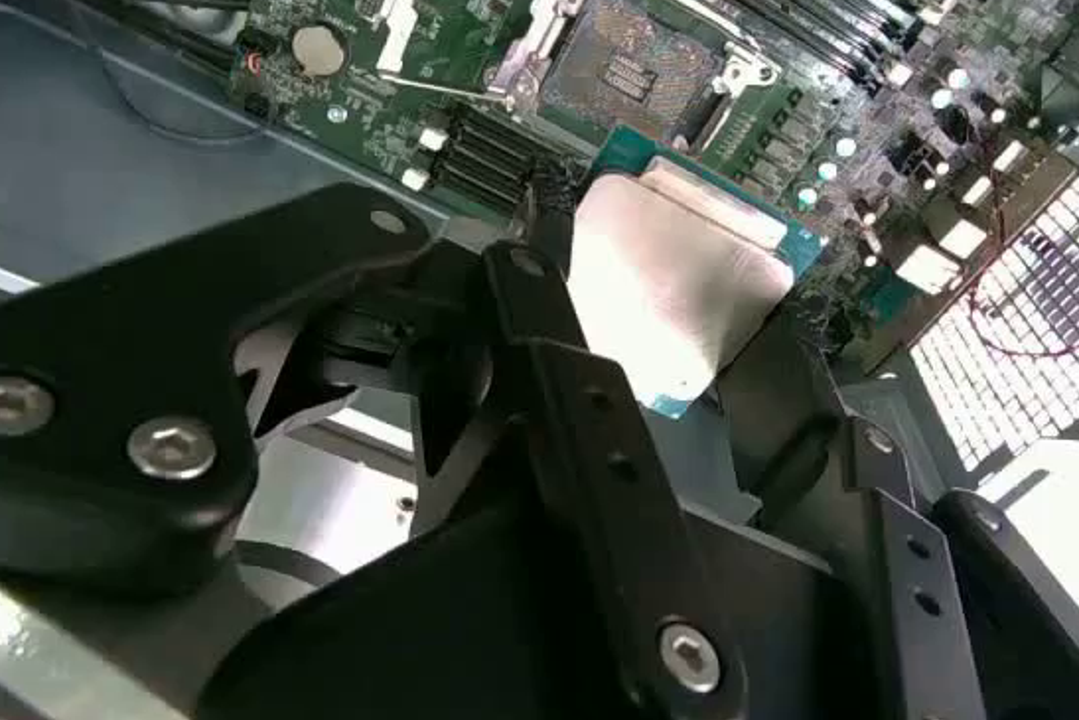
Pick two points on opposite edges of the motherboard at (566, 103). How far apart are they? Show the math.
True size ≈ 32.6 cm
Edge pixels: (241, 103), (1036, 103)
Size in the image = 1036 - 241 = 795 px
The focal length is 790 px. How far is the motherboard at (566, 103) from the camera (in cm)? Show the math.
Depth = focal length × true size / size in the image = 790 × 32.6 / 795 = 32.4 cm
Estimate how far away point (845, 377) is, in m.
0.37
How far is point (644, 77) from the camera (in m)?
0.31
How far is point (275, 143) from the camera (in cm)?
32.3
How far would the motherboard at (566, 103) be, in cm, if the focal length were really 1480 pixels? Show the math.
Depth = focal length × true size / size in the image = 1480 × 32.6 / 795 = 60.7 cm
